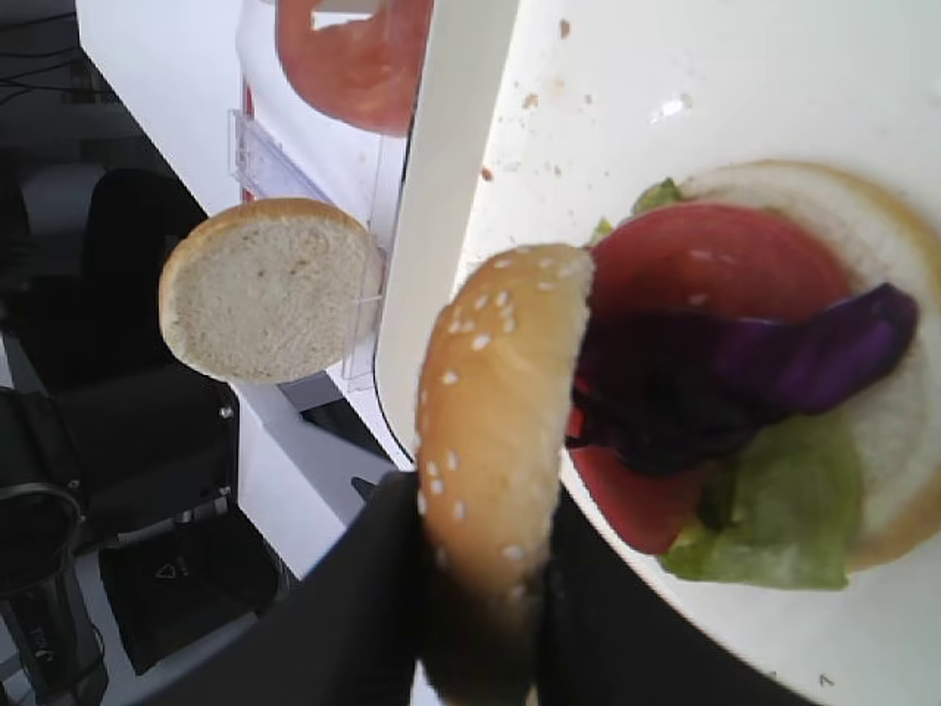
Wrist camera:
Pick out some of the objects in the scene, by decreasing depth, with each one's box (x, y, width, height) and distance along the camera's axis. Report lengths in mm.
- black office chair: [0, 171, 278, 535], 410 mm
- clear plastic part: [229, 110, 177, 281], 374 mm
- red tomato slice: [276, 0, 156, 137], 229 mm
- white cutting board: [376, 0, 565, 706], 192 mm
- green lettuce leaf: [632, 178, 50, 38], 160 mm
- green lettuce leaf: [660, 412, 203, 178], 144 mm
- red tomato slice: [570, 202, 280, 351], 138 mm

